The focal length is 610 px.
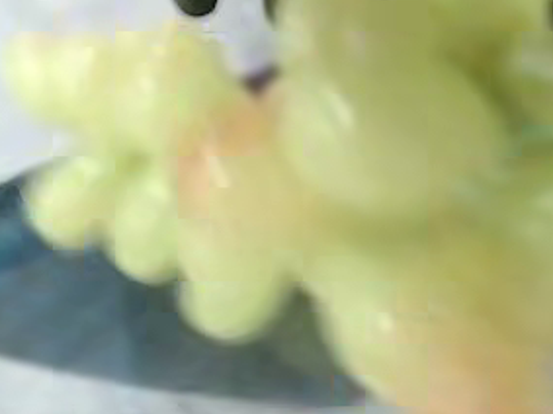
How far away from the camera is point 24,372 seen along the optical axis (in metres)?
0.217

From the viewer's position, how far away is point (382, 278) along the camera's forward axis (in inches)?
4.16

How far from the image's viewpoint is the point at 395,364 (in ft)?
0.337

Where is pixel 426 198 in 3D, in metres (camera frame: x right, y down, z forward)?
(0.026, -0.002, 0.103)

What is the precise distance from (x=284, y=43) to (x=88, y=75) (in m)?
0.051

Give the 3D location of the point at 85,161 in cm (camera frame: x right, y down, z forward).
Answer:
(-4.4, -1.1, 14.2)

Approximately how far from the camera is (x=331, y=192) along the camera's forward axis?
0.344 feet

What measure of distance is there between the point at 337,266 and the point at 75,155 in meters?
0.073

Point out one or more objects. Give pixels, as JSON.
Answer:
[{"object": "grapes", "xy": [360, 182]}]

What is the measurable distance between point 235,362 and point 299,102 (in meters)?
0.103

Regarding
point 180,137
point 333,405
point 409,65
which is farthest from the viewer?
point 333,405

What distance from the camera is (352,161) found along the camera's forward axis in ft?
0.330

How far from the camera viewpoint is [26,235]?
0.762 ft

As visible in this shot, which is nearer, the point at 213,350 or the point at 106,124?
the point at 106,124

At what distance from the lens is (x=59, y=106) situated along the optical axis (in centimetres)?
13.7

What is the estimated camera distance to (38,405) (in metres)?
0.208

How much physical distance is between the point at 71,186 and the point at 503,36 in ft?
0.334

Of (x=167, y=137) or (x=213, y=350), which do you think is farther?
(x=213, y=350)
